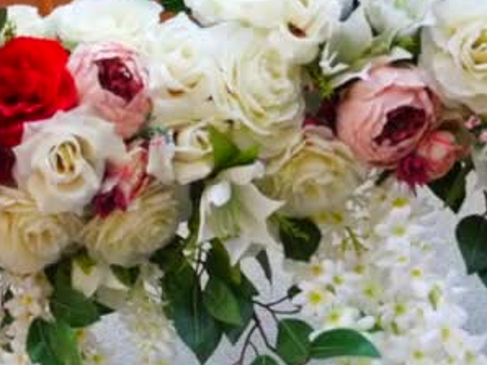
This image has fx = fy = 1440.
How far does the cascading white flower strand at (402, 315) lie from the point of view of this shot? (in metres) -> 1.084 m
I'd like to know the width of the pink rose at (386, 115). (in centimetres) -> 7.2 cm
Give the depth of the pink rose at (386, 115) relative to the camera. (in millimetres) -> 1053 mm
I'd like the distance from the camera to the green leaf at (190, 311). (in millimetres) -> 1147 mm
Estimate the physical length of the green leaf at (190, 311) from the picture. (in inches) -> 3.0 in
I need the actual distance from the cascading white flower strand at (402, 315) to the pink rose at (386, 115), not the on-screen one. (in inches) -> 6.0 in
